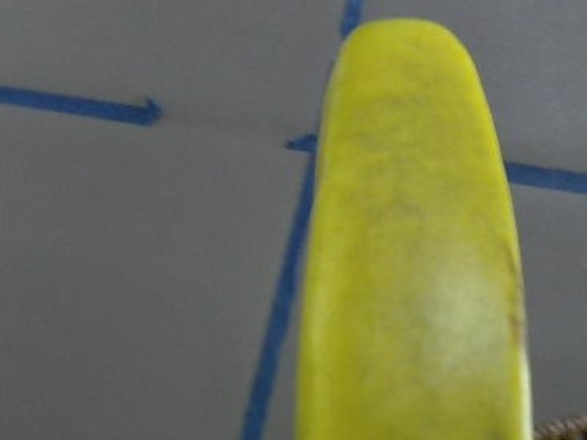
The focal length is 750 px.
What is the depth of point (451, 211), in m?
0.118
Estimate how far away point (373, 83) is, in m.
0.137
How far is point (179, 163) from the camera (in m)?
0.379
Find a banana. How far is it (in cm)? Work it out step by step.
Position in the image: (412, 392)
Edge pixels: (301, 352), (526, 357)
Span in pixels = √((526 − 301)² + (357 − 352)²) = 225 px
Real span ≈ 3.4 cm
Depth = focal length × real span / span in pixels = 750 × 3.4 / 225 = 11.3 cm
